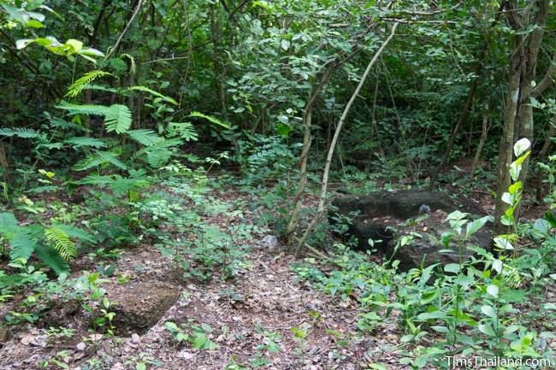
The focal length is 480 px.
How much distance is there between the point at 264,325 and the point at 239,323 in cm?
19

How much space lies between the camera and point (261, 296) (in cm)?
415

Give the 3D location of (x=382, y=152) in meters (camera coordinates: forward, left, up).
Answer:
(8.00, -1.75, 0.54)

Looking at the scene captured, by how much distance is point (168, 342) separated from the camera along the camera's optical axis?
11.0ft

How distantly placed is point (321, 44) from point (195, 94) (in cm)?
334

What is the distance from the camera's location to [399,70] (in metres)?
8.59

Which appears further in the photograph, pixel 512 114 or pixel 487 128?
pixel 487 128

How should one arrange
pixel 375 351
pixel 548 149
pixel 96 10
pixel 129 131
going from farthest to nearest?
1. pixel 548 149
2. pixel 96 10
3. pixel 129 131
4. pixel 375 351

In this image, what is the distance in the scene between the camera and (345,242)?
576 centimetres

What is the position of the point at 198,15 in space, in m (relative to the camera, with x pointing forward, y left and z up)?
(7.39, 1.22, 2.61)

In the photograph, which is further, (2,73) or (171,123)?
(2,73)

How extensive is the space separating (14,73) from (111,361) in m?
5.55

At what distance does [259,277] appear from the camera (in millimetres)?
4520

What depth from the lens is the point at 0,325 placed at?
11.0ft

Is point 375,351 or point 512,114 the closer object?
point 375,351

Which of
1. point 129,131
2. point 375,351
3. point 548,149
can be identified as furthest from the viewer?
point 548,149

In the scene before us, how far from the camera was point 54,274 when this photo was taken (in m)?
4.17

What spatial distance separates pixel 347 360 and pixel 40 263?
9.35ft

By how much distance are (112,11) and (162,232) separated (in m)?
3.18

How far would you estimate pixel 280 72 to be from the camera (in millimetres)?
4773

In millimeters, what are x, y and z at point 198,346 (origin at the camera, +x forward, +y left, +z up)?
(3100, 517, -1045)

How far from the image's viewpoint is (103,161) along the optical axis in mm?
4359

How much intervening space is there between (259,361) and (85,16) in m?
4.70
